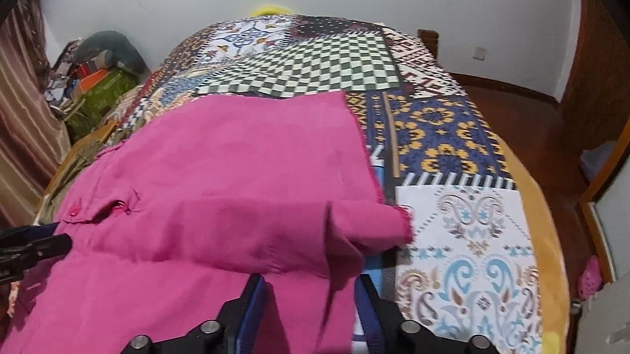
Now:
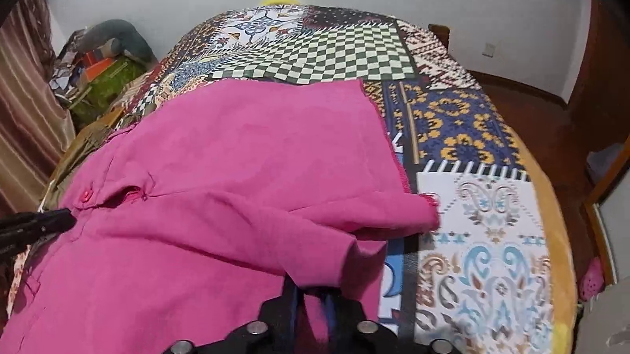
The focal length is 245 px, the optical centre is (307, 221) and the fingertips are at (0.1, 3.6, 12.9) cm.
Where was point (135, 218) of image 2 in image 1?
[120, 232]
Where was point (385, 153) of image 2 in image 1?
[360, 167]
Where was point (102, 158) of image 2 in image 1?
[92, 175]
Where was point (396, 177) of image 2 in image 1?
[370, 189]
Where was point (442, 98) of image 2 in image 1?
[425, 107]
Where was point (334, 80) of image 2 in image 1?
[318, 92]
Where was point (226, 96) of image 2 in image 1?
[210, 112]
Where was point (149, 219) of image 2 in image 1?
[131, 233]
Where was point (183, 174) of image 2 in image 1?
[166, 189]
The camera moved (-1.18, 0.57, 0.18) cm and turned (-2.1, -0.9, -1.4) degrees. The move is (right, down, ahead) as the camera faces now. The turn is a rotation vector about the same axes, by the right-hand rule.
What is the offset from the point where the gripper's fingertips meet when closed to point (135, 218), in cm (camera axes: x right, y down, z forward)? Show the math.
Match in image 1: (120, 232)
Lens distortion: too large to triangulate
Estimated depth ≈ 13.8 cm
Right of the camera ≈ -11.8 cm
Down from the camera ≈ -0.2 cm
From the fingertips = (right, down, depth) - fingertips = (-11.8, -0.2, 13.8) - (0.1, 3.6, 12.9) = (-11.9, -3.8, 0.9) cm
Would the fingertips close on that exact spot? no
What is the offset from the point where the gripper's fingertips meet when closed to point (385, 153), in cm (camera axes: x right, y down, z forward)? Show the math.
Match in image 1: (360, 167)
Lens distortion: too large to triangulate
Estimated depth ≈ 15.5 cm
Right of the camera ≈ 5.2 cm
Down from the camera ≈ -4.6 cm
From the fingertips = (right, down, depth) - fingertips = (5.2, -4.6, 15.5) - (0.1, 3.6, 12.9) = (5.1, -8.2, 2.6) cm
Would the fingertips close on that exact spot? no
